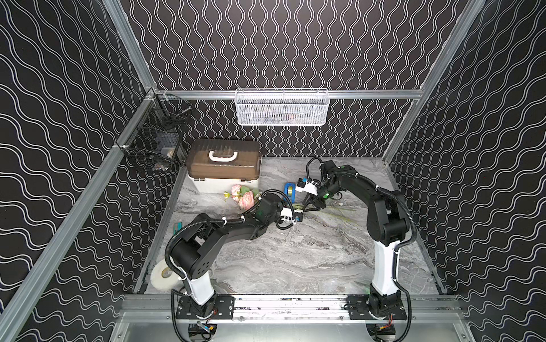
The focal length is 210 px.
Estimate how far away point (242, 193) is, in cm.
91.8
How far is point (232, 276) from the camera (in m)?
0.830
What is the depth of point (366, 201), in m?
0.619
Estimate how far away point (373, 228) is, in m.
0.587
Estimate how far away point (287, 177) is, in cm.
114.3
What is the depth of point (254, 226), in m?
0.661
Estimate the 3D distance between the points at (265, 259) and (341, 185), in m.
0.430
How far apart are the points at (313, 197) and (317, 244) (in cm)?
21.8
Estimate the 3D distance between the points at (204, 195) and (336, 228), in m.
0.657
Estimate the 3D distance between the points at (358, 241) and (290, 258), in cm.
30.6
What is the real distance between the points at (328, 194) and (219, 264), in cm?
52.2
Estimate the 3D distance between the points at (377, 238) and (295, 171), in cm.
64.5
